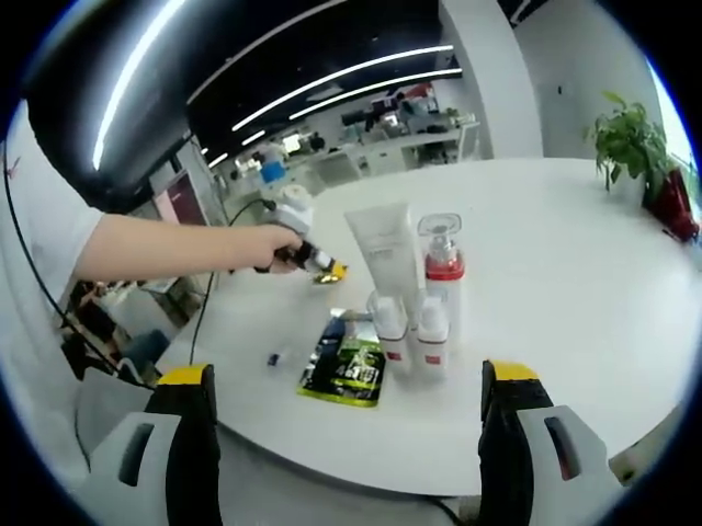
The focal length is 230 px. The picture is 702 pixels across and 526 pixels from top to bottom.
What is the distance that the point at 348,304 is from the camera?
39.7cm

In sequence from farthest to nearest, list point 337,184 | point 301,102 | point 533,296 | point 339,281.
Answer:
point 301,102 → point 337,184 → point 339,281 → point 533,296

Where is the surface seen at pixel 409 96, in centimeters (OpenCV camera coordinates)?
(117.9, -315.4, 343.8)

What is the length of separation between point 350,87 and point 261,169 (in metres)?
2.46

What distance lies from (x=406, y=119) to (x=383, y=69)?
3.950 feet

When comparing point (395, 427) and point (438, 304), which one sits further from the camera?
point (395, 427)

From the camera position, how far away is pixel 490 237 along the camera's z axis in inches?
16.25

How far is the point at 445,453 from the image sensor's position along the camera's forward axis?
0.507 ft

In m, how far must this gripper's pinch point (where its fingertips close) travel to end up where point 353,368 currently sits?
0.17

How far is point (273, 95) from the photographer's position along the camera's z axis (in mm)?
3405

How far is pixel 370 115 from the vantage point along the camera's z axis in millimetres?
3833

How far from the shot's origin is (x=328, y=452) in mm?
193

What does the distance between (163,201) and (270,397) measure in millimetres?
811

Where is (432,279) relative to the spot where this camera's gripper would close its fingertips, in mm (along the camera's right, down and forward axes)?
(66, -41, 74)

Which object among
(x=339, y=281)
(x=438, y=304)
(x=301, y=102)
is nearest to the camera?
(x=438, y=304)

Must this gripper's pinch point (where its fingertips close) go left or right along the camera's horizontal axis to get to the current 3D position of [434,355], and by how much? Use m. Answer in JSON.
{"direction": "right", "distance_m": 0.072}

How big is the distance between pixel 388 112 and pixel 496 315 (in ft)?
15.05

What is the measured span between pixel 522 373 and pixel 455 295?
13.0 cm

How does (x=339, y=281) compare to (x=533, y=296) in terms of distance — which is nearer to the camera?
(x=533, y=296)

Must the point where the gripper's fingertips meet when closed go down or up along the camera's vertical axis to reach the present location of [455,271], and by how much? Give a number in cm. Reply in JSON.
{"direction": "up", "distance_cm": 4.9}

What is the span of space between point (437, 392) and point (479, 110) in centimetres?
296.8

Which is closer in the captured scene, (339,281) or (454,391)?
(454,391)

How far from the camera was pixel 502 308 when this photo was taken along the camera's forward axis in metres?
0.27

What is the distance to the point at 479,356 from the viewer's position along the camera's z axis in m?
0.23

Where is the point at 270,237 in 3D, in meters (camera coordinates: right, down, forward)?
(-0.109, -0.039, 0.320)

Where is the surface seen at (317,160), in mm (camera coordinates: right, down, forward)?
(-282, -1001, 2075)

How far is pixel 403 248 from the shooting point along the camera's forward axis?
213 millimetres
